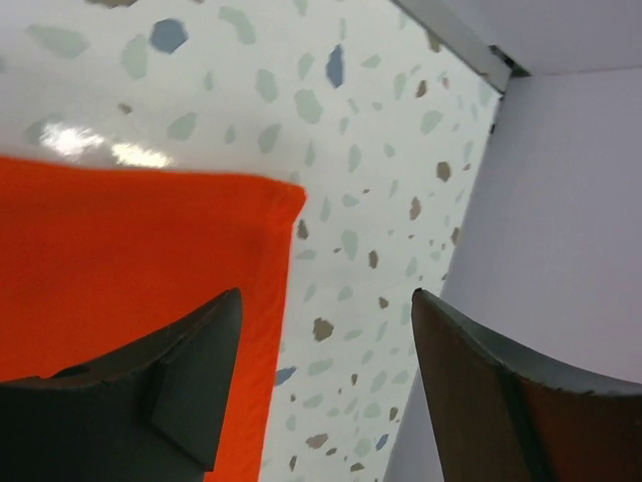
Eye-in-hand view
Q1. Tell me the along-axis distance from the gripper's tips to the orange cloth seen at <112, 253>. [inches] Leave out the unit.
A1. 0.9

Q2. Check whether the orange cloth seen at <112, 253> lies right of the TCP.
A2. no

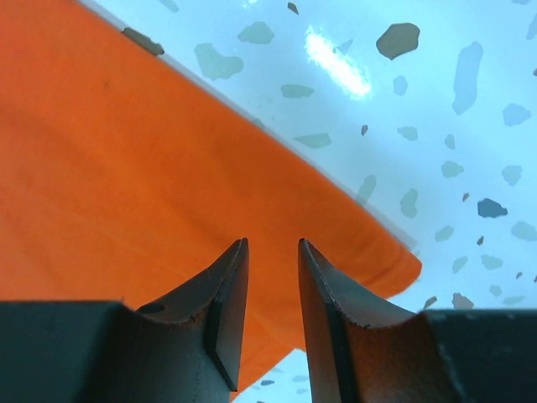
Q3. Tell me the along-axis distance from the gripper's tips to the orange t-shirt seen at <132, 176>. [inches] Leave out the unit.
A3. 1.7

Q4. Check whether the orange t-shirt seen at <132, 176> lies right of the TCP.
A4. no

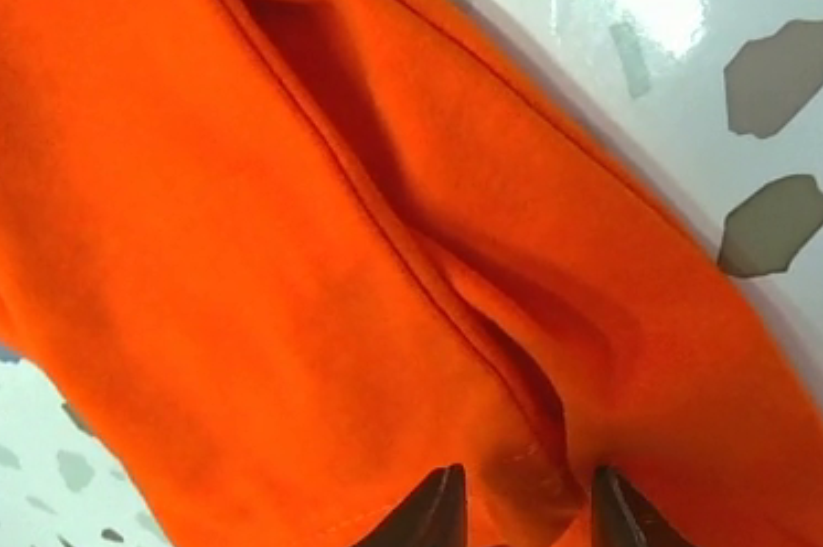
Q5. Tell me the along-axis distance from the gripper's tips to the orange cloth seen at <146, 109>. [inches] Leave out the unit.
A5. 1.6

Q6. Check whether the orange cloth seen at <146, 109> lies right of the TCP.
A6. no

